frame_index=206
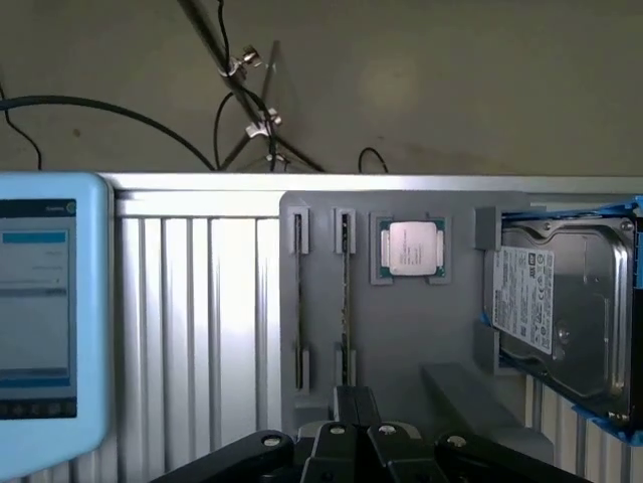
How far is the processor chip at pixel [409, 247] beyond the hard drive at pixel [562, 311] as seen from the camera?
roughly 9 centimeters
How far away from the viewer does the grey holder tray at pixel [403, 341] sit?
roughly 33 centimeters
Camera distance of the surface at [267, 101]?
roughly 118 centimeters
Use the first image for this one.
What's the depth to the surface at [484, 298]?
roughly 32 centimeters
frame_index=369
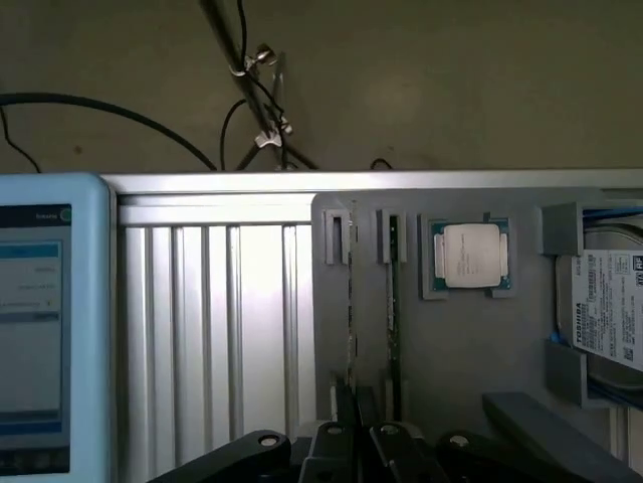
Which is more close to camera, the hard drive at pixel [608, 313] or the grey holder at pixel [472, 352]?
the hard drive
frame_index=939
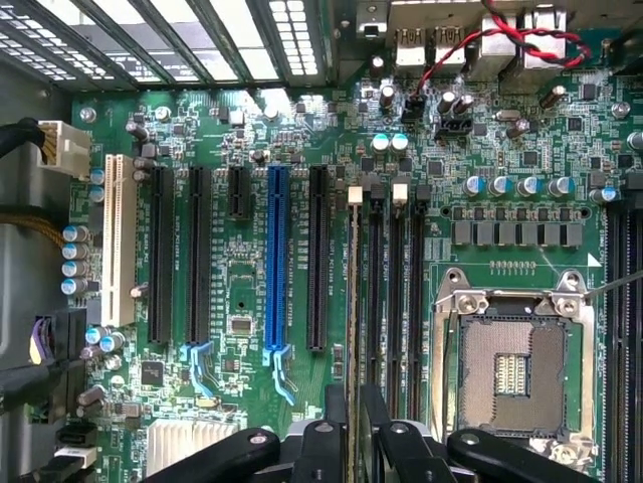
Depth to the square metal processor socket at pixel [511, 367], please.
roughly 19 centimeters
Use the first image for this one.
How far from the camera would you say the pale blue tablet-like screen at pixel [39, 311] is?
roughly 30 centimeters
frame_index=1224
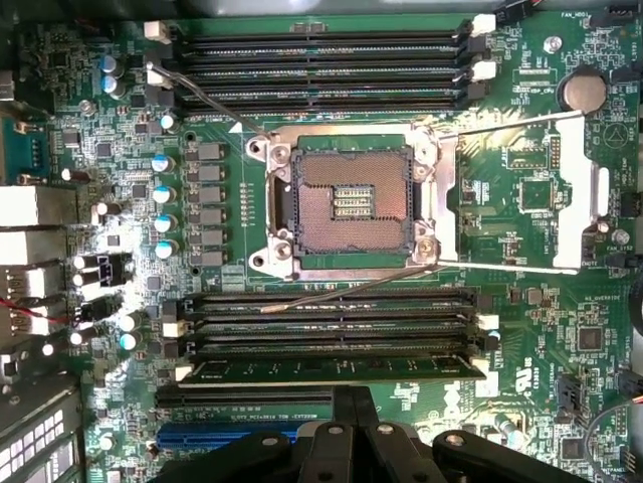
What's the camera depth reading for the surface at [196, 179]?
roughly 20 centimeters
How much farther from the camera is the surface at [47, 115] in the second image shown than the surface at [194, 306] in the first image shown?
79 centimeters
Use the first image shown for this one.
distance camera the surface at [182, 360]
roughly 34 centimeters
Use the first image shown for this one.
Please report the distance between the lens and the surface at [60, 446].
roughly 29 centimeters
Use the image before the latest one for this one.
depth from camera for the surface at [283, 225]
roughly 19 centimeters
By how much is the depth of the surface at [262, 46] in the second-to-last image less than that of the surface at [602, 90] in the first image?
104 centimeters
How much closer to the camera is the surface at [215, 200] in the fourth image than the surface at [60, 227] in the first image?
10 centimeters
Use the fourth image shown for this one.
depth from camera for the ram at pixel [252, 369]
roughly 18 centimeters
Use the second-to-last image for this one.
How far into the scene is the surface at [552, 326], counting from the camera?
roughly 19 centimeters
